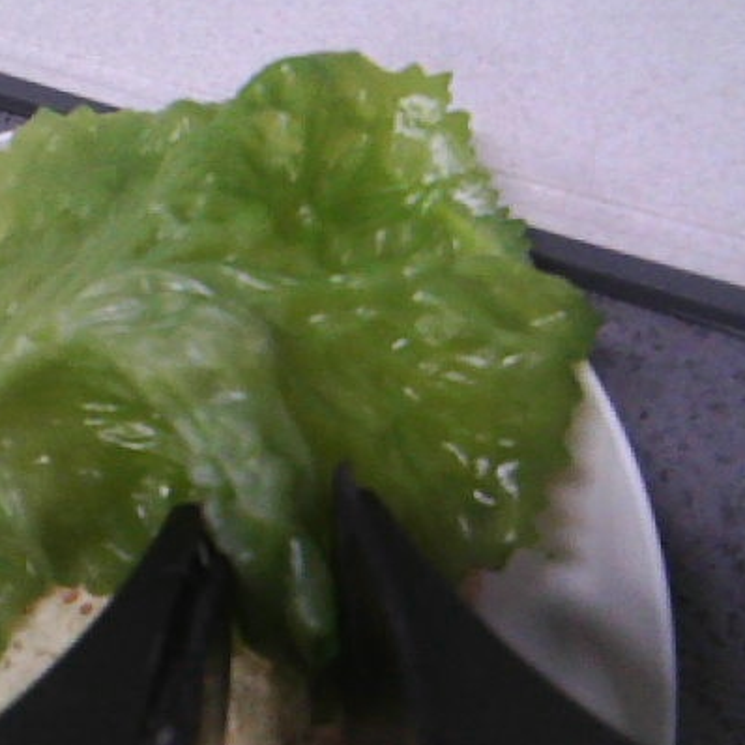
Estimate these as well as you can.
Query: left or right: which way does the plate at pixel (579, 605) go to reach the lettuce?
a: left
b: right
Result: a
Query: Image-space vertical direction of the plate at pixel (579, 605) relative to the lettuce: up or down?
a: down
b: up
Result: a
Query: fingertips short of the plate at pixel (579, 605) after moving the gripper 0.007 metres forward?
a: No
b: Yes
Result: b
